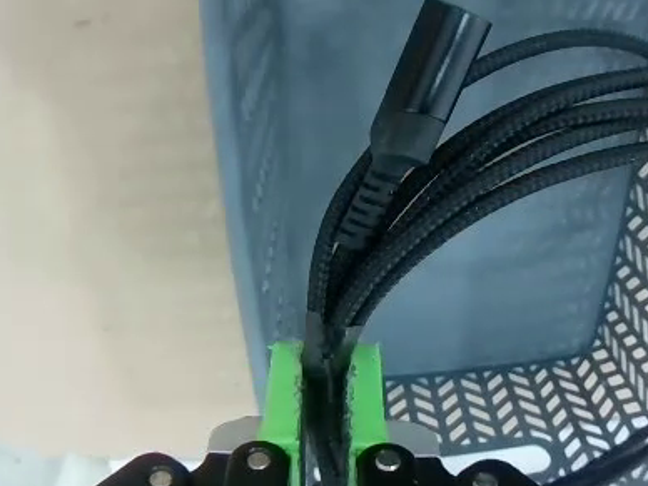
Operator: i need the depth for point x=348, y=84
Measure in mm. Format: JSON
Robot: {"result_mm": 291}
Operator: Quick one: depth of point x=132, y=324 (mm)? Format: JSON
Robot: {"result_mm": 370}
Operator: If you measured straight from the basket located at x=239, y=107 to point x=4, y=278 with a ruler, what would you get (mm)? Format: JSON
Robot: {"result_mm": 250}
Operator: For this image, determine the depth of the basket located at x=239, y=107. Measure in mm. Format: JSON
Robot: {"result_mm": 185}
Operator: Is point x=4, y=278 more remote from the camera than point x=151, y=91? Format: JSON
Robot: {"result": true}
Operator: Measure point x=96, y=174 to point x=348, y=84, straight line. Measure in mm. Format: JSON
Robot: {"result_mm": 146}
